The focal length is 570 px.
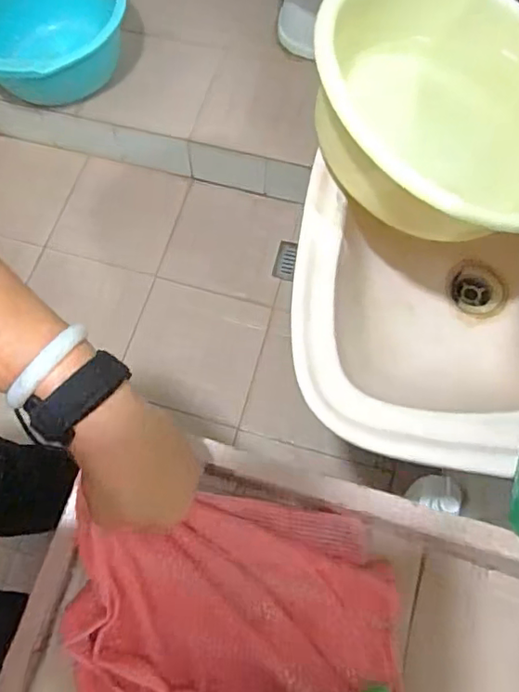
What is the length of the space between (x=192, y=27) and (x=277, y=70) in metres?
0.26

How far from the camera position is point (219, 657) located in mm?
468

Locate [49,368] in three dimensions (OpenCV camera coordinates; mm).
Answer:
(-124, 12, 328)

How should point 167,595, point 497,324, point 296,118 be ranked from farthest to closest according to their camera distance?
point 296,118
point 497,324
point 167,595

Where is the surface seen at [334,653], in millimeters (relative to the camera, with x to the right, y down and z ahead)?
(61, 257, 511)

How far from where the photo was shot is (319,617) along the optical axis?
517 millimetres

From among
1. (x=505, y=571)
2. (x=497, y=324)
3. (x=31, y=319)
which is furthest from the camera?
(x=497, y=324)

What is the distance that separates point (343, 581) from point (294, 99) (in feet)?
3.82

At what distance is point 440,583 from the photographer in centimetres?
56.6

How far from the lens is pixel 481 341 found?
650 mm

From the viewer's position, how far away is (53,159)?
4.678 feet

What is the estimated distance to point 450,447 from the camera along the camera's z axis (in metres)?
0.51

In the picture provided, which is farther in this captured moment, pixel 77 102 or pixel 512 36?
pixel 77 102

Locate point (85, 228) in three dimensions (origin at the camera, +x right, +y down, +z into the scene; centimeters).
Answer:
(-44.2, -30.0, 138.9)

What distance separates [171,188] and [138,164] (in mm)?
109

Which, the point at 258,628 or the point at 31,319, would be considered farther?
the point at 258,628

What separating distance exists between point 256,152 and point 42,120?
0.56 m

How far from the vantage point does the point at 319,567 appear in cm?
53.1

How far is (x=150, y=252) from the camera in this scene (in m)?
1.39

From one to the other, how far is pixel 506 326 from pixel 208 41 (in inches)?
45.77

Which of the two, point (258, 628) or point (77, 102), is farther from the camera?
point (77, 102)

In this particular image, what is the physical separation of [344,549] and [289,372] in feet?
2.46

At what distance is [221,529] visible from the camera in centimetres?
48.5
